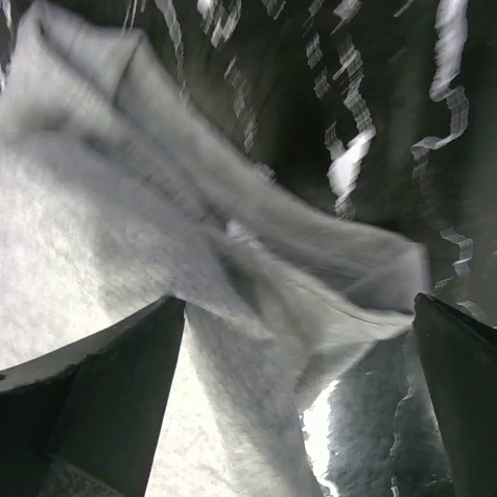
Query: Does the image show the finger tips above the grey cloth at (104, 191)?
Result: No.
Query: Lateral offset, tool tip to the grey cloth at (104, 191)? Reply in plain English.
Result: Just about 3.1 in left.
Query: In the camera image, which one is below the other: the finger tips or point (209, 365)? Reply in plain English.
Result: In the camera image, point (209, 365) is below the finger tips.
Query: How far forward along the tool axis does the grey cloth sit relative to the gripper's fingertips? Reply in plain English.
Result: It's 1.8 in.
